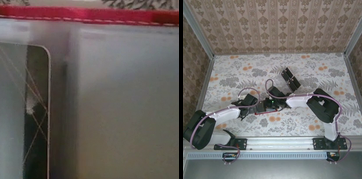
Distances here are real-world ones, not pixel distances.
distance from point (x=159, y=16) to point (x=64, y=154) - 4.5 cm
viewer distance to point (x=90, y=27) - 8.6 cm
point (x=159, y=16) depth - 7.9 cm
